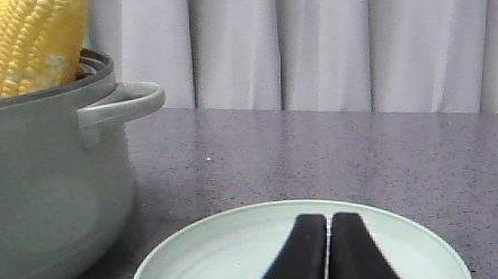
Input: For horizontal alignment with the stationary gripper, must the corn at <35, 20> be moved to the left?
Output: No
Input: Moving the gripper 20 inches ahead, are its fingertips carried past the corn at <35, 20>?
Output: Yes
